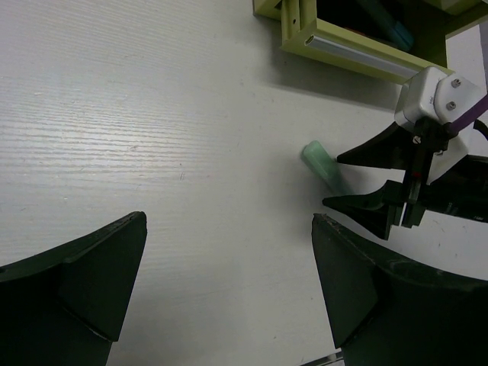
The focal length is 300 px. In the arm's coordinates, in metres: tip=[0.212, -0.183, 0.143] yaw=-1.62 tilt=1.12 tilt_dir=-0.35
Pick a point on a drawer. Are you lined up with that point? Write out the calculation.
Drawer: pixel (309, 36)
Where the gripper would land if it went straight down: (155, 223)
Error right in the image ≈ 0.117 m
Error up in the image ≈ 0.174 m
Image right, in the arm's axes = (cos(yaw), sin(yaw)) = (cos(-1.62), sin(-1.62)) = (-0.049, -0.999)
Image up, in the arm's axes = (-sin(yaw), cos(yaw)) = (0.999, -0.049)
Move = error right · image right + error up · image up = 0.117 · (-0.049, -0.999) + 0.174 · (0.999, -0.049) = (0.168, -0.125) m
Target = tip + move = (0.212, -0.183) + (0.168, -0.125) = (0.380, -0.308) m
Length of the move = √(0.168² + (-0.125)²) = 0.209 m
Lined up (within 0.02 m)? 0.209 ≥ 0.02, so no
